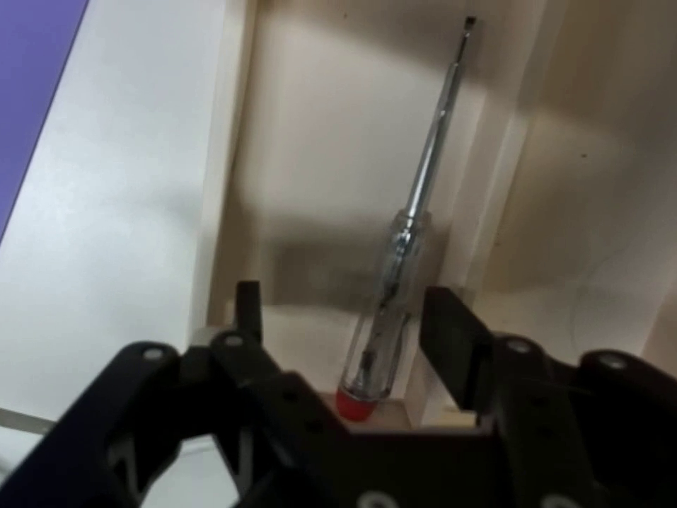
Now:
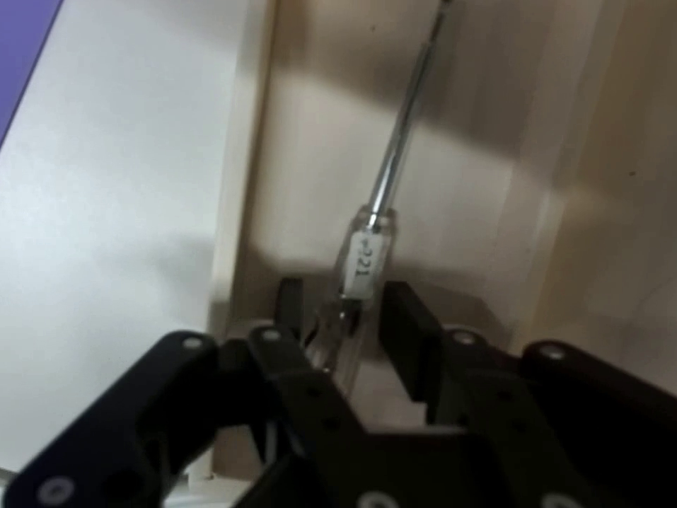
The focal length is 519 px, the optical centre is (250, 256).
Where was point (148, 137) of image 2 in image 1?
[174, 113]
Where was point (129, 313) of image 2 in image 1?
[164, 276]
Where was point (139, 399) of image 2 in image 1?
on the gripper
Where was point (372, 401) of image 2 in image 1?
on the gripper
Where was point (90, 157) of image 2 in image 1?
[122, 134]
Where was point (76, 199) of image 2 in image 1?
[111, 173]
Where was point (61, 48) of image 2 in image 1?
[92, 34]
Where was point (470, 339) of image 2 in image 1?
on the gripper
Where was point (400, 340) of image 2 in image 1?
on the gripper
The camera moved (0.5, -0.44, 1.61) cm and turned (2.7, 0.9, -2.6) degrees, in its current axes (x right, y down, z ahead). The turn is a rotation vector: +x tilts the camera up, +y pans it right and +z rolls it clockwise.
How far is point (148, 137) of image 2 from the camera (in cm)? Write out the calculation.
In image 1: (174, 113)
Lens distortion: small
Corrected for the turn = (174, 113) rotated by (-2.7, -0.9, 2.6) degrees = (173, 135)
Disparity in x = 173 - 148 = 25 px
Pixels from centre = 173 - 250 = -77 px
Depth = (focal length × move right - pixels from centre × move ahead) / disparity = (519 × 0.5 - (-77) × 1.61) / 25 = (259.5 - (-123.97)) / 25 = 383.47 / 25 = 15.3 cm
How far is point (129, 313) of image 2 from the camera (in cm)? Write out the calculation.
In image 1: (164, 276)
Lens distortion: small
Corrected for the turn = (164, 276) rotated by (-2.7, -0.9, 2.6) degrees = (154, 297)
Disparity in x = 154 - 129 = 25 px
Pixels from centre = 154 - 250 = -96 px
Depth = (focal length × move right - pixels from centre × move ahead) / disparity = (519 × 0.5 - (-96) × 1.61) / 25 = (259.5 - (-154.56)) / 25 = 414.06 / 25 = 16.6 cm
